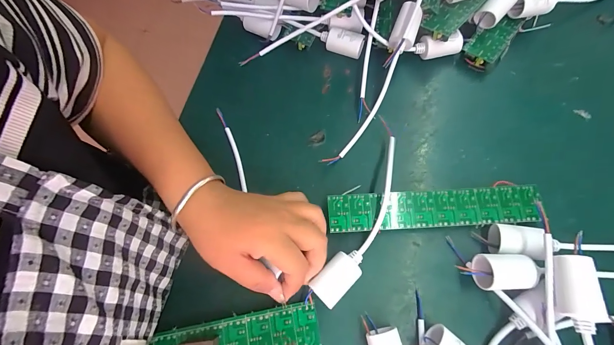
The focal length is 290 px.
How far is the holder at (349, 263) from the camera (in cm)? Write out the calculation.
Opposite edges: (394, 137), (324, 304)
True span ≈ 17.9 cm
Span in the image = sqrt((394 - 324)^2 + (304 - 137)^2) = 181 px
Depth = focal length * true span / span in the image = 290 * 17.9 / 181 = 28.7 cm
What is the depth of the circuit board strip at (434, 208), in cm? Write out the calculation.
Opposite edges: (327, 215), (536, 204)
True span ≈ 20.1 cm
Span in the image = sqrt((536 - 327)^2 + (215 - 204)^2) = 209 px
Depth = focal length * true span / span in the image = 290 * 20.1 / 209 = 27.9 cm
